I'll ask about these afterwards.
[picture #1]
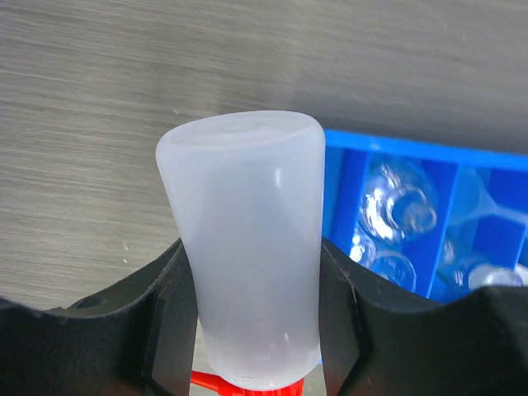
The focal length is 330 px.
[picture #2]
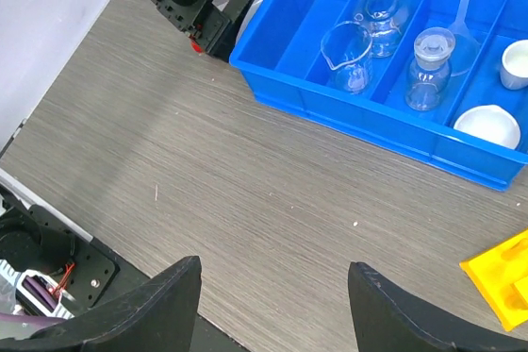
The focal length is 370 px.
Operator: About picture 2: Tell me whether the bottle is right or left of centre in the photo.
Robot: Right.
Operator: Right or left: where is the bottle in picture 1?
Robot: Right.
